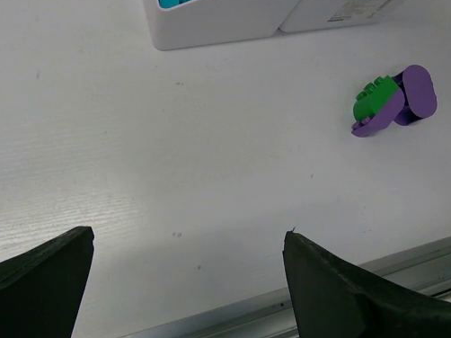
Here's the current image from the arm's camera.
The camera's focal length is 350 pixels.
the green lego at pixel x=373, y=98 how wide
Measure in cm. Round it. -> 3 centimeters
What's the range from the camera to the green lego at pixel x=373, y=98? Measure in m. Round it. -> 0.39 meters
